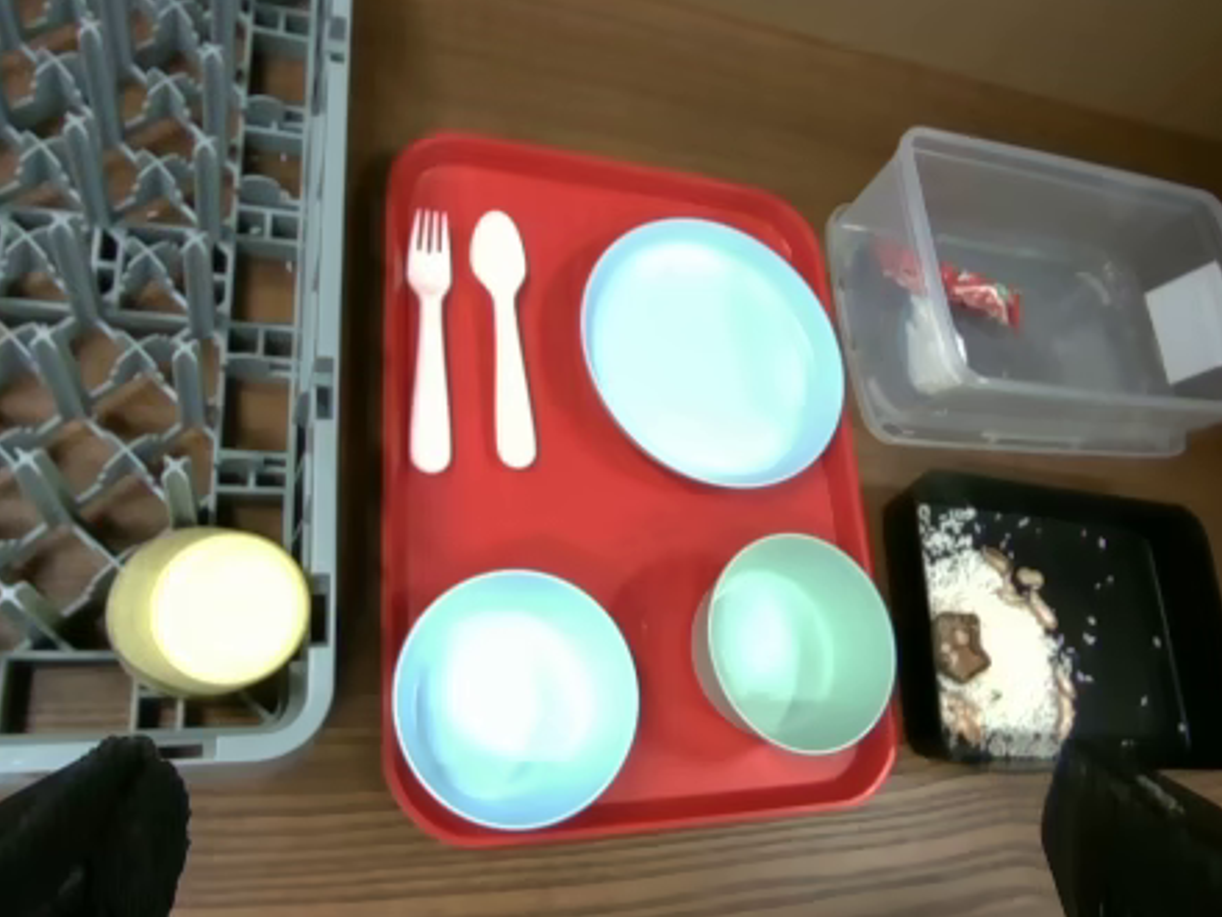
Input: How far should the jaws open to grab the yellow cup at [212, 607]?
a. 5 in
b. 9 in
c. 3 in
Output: c. 3 in
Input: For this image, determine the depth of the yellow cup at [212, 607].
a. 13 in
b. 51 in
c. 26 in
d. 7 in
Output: a. 13 in
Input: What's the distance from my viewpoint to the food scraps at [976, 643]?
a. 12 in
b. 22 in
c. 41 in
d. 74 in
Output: b. 22 in
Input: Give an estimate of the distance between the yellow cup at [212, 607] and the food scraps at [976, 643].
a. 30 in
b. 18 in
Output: b. 18 in
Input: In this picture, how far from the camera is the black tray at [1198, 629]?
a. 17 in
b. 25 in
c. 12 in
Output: b. 25 in
